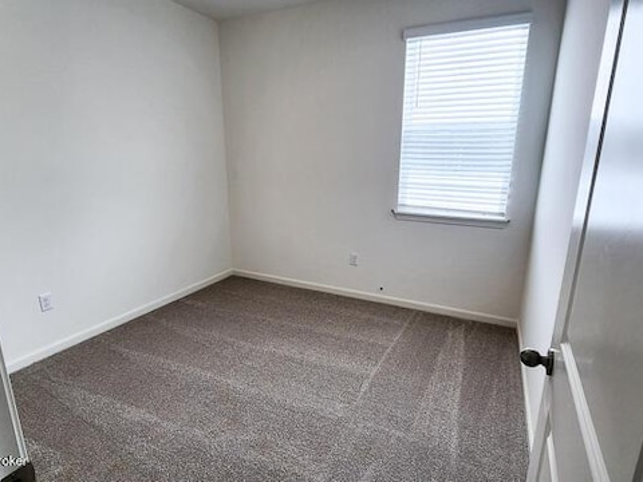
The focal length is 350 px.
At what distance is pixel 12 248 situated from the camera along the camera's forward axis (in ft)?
7.32

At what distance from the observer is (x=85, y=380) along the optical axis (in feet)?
7.16

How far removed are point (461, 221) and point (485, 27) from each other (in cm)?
140

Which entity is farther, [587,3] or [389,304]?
[389,304]

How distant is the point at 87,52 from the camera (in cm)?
245

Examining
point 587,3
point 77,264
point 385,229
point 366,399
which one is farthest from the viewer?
point 385,229

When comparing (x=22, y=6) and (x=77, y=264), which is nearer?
(x=22, y=6)

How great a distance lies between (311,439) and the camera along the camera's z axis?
1737 millimetres

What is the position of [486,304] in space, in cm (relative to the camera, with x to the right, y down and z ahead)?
(136, 52, 290)

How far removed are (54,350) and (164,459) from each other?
4.76ft

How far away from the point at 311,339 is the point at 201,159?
2038 millimetres

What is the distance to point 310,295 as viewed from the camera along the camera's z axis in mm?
3529

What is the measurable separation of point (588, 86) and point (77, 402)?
2893 millimetres

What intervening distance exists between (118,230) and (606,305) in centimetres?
308

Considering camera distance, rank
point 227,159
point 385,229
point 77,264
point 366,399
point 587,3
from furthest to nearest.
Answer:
1. point 227,159
2. point 385,229
3. point 77,264
4. point 366,399
5. point 587,3

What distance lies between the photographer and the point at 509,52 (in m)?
2.47

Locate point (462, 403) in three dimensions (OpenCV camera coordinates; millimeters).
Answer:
(801, 920, 1991)

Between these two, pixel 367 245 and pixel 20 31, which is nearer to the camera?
pixel 20 31

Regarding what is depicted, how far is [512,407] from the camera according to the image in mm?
1948

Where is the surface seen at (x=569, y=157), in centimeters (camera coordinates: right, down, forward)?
(110, -37, 156)

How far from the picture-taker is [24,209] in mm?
2255

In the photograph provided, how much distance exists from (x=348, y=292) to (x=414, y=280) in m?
0.66

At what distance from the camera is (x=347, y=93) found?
120 inches
